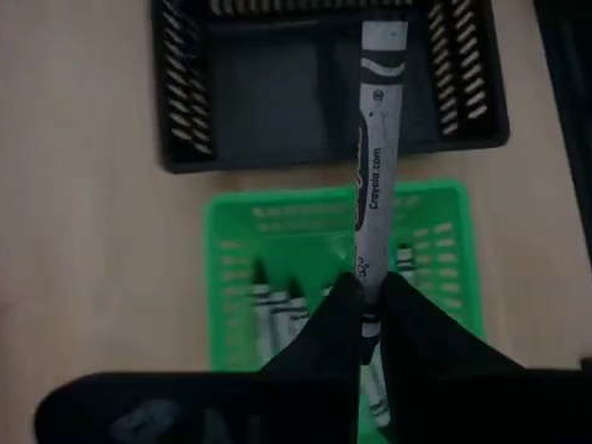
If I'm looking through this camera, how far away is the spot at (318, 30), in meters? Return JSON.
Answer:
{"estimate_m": 0.232}
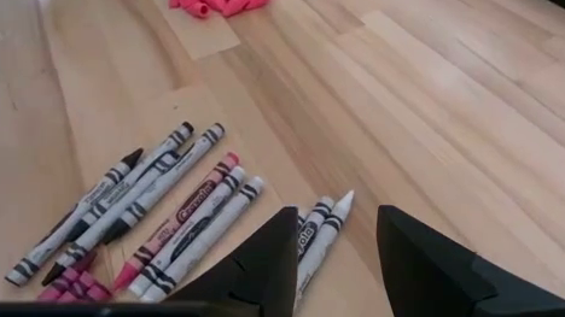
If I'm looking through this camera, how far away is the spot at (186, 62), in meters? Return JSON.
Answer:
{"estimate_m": 0.298}
